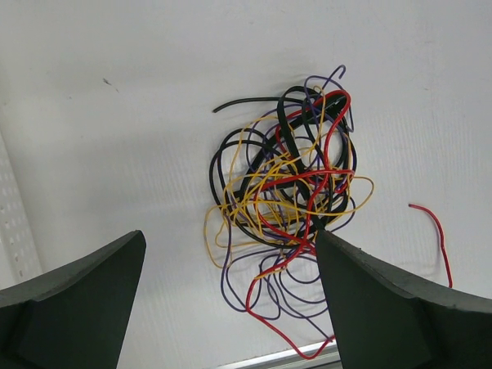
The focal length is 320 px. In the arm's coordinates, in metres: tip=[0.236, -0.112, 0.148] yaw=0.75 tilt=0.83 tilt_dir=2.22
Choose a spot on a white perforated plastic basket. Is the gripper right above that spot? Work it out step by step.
White perforated plastic basket: pixel (4, 261)
Spot straight below the gripper: (214, 211)
Error right in the picture ~ -0.134 m
Error up in the picture ~ -0.022 m
Picture right, in the arm's axes = (cos(yaw), sin(yaw)) = (cos(0.75), sin(0.75)) = (0.732, 0.682)
Picture up, in the arm's axes = (-sin(yaw), cos(yaw)) = (-0.682, 0.732)
Move = error right * picture right + error up * picture up = -0.134 * (0.732, 0.682) + (-0.022) * (-0.682, 0.732) = (-0.083, -0.107) m
Target = tip + move = (0.236, -0.112) + (-0.083, -0.107) = (0.153, -0.219) m
Distance to move = sqrt((-0.083)**2 + (-0.107)**2) = 0.135 m
Lined up (within 0.02 m)? 0.135 >= 0.02, so no
